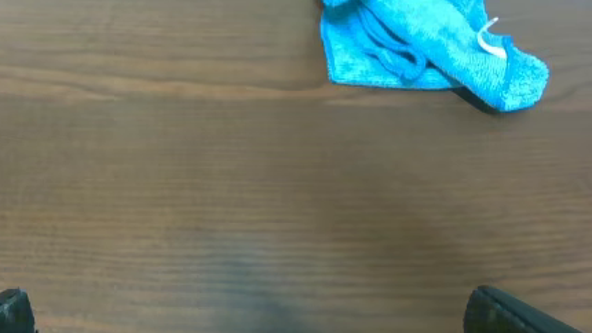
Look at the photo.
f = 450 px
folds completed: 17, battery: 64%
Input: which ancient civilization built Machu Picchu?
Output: the Inca
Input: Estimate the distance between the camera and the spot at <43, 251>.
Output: Approximately 0.222 m.
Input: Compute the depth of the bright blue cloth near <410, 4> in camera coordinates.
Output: Approximately 0.336 m.
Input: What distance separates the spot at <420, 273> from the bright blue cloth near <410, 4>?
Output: Approximately 0.198 m.
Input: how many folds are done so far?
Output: 17 folds have been completed.
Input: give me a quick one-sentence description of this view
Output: A bright blue cloth lies near the top of a brown wood-grain surface, with two dark gripper tips at the bottom corners.
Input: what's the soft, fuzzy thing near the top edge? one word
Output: Cloth
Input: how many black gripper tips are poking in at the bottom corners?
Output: two
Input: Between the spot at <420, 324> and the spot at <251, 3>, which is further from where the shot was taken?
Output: The spot at <251, 3>.
